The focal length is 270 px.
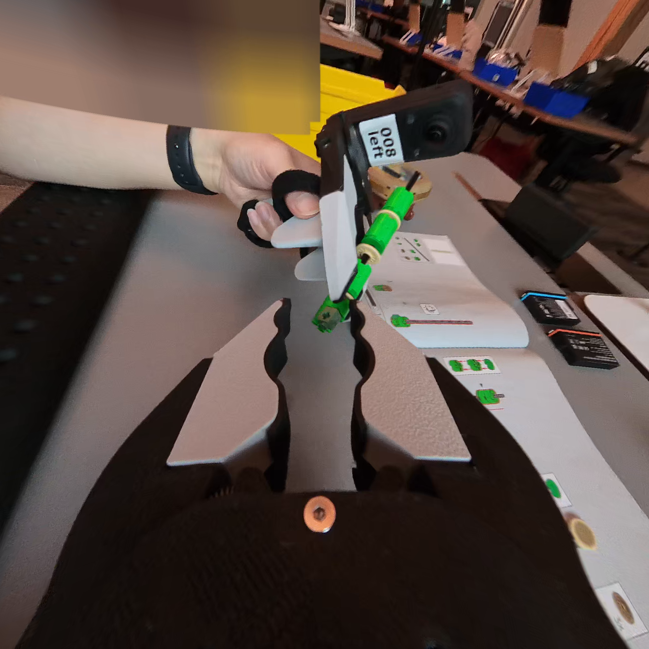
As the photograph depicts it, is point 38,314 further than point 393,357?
Yes

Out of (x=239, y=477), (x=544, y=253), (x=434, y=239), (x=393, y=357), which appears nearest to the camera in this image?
(x=239, y=477)

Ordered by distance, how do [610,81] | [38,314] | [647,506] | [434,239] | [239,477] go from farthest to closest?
[610,81] > [434,239] > [647,506] > [38,314] > [239,477]

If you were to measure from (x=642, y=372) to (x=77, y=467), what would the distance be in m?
0.50

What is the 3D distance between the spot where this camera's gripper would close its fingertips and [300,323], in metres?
0.09

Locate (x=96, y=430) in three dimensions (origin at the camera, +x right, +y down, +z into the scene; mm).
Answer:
(-132, 61, 157)

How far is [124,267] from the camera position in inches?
9.40

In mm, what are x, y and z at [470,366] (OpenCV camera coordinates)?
(129, 37, 241)

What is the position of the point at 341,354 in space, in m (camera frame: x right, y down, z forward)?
(0.014, 0.025, 0.227)

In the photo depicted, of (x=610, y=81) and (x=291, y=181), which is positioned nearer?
(x=291, y=181)

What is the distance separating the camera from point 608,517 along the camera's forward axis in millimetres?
184

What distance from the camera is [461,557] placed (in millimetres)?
45

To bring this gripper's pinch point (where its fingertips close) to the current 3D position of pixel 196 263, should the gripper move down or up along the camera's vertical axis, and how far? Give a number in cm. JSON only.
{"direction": "up", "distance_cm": 4.5}

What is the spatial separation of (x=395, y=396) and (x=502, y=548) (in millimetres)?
38

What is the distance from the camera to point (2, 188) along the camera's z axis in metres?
0.26

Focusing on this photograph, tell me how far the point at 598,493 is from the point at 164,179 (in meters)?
0.42

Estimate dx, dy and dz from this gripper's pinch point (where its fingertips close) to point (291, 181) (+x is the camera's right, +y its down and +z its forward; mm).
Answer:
(-20, -80, 25)

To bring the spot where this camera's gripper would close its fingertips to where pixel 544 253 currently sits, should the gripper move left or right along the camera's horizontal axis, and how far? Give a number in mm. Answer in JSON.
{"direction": "right", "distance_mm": 348}

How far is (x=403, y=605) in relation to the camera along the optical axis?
0.04 meters

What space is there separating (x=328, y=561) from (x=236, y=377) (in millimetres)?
55

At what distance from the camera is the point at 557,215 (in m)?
0.41

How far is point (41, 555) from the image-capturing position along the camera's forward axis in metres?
0.12

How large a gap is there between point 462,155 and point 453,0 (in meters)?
3.15

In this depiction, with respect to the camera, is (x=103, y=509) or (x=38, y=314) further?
(x=38, y=314)

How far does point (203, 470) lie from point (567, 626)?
66 millimetres

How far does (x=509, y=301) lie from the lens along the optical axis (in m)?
0.32

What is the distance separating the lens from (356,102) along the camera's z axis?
403mm
